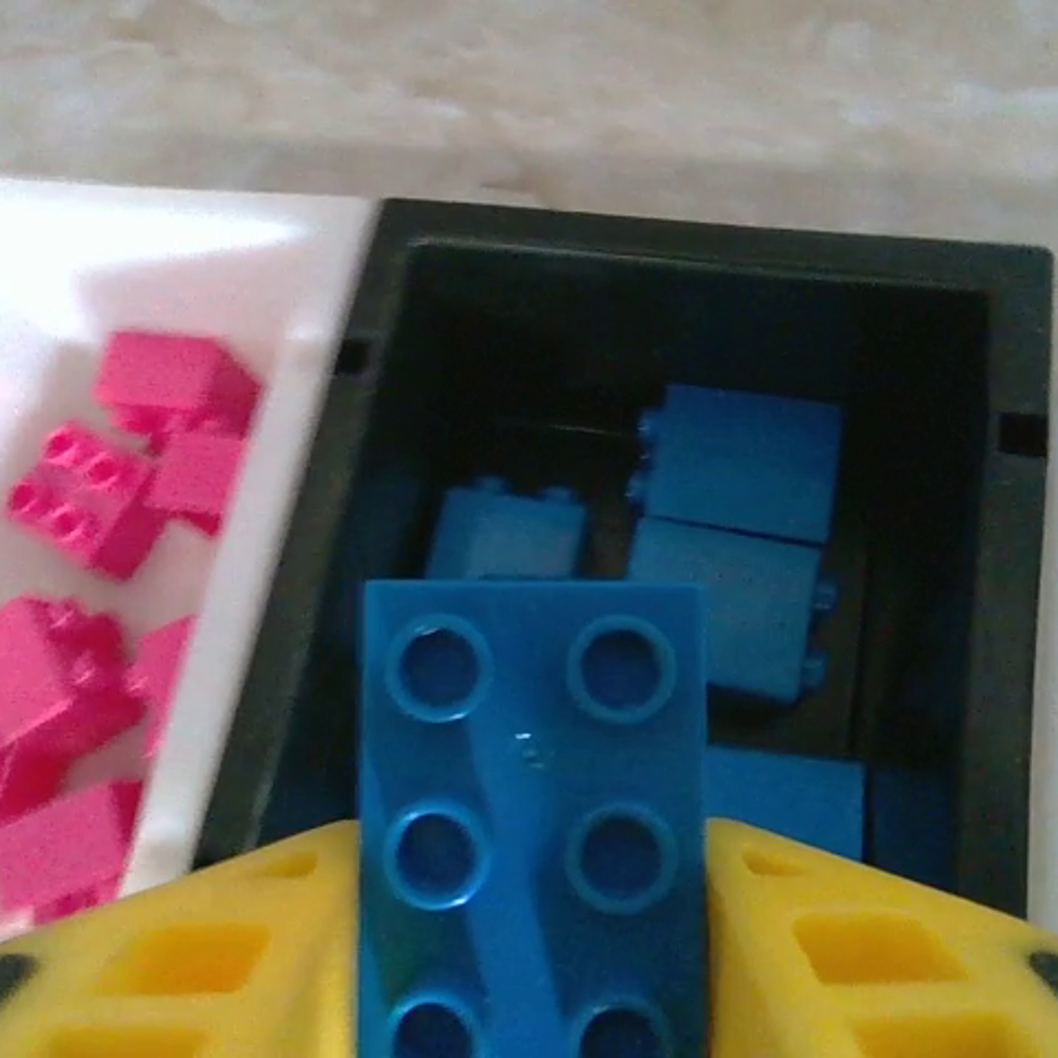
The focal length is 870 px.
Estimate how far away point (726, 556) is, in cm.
17.9
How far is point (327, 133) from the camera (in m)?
0.274
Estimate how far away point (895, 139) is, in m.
0.241
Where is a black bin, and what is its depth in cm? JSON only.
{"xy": [699, 239], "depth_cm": 15.3}
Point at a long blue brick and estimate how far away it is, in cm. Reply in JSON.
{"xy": [534, 750], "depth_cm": 7.8}
